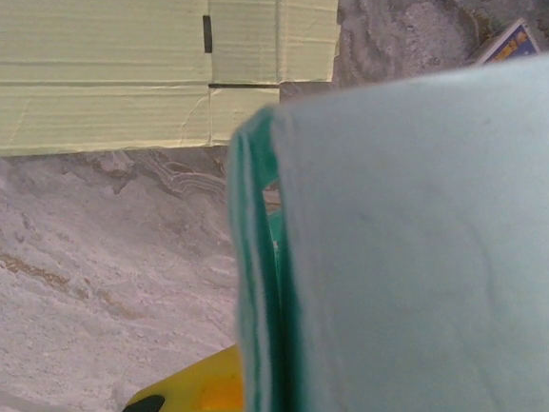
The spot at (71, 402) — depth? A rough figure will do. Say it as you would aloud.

Twenty-six centimetres.

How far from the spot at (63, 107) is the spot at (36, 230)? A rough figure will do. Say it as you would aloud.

Eight centimetres.

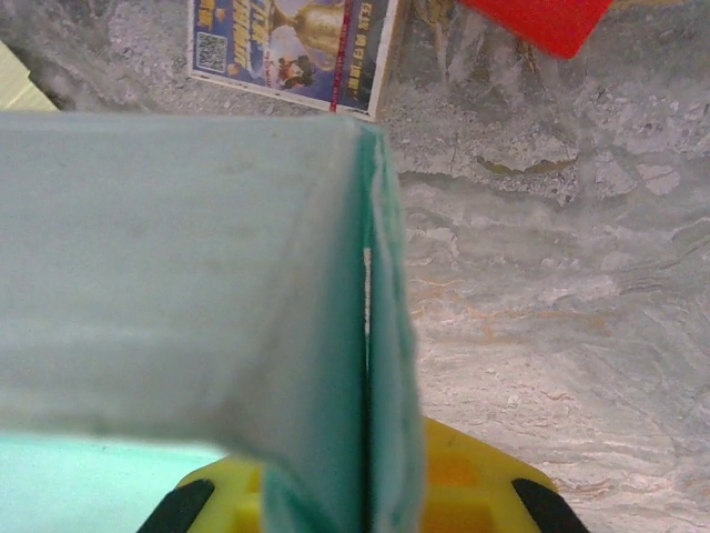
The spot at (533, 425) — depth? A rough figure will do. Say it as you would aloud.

Twenty-four centimetres.

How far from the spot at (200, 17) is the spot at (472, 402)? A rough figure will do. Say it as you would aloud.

Twenty-three centimetres.

